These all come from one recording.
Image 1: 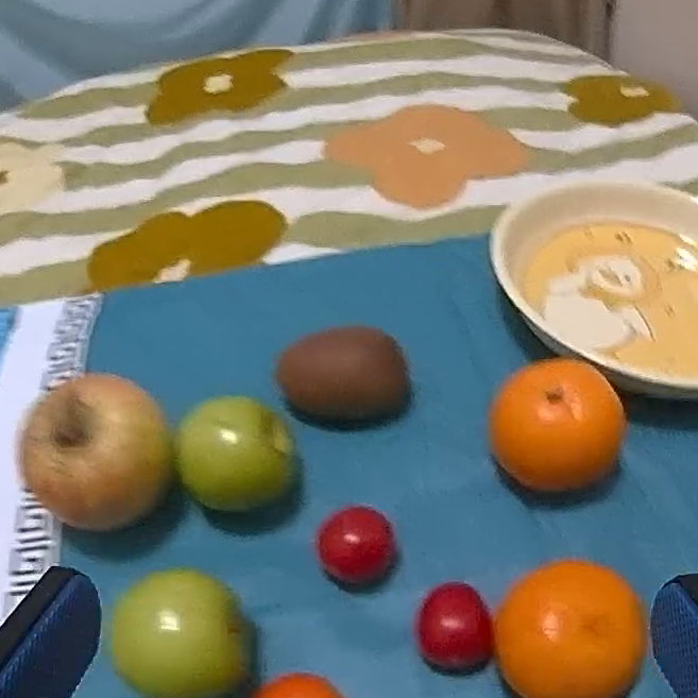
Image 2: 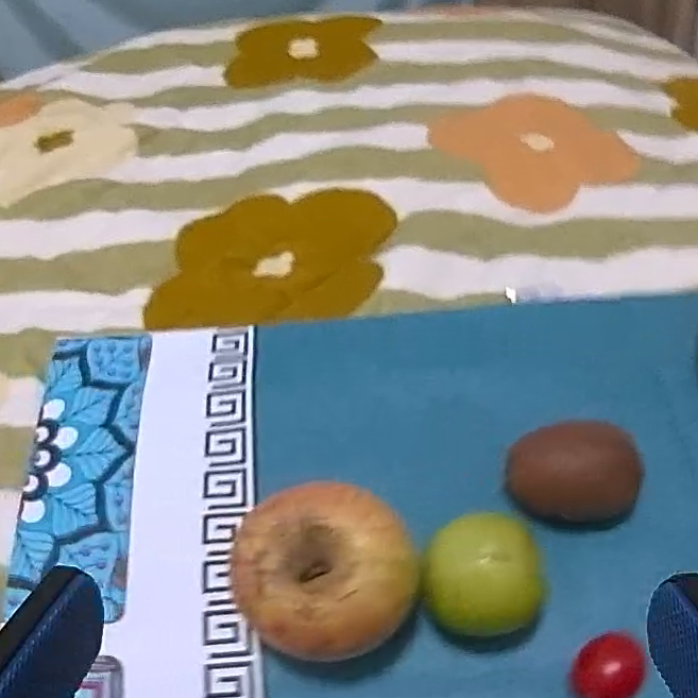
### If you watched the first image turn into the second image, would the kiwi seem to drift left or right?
right

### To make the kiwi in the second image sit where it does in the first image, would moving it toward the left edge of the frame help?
yes

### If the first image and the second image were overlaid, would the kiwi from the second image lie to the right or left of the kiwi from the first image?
right

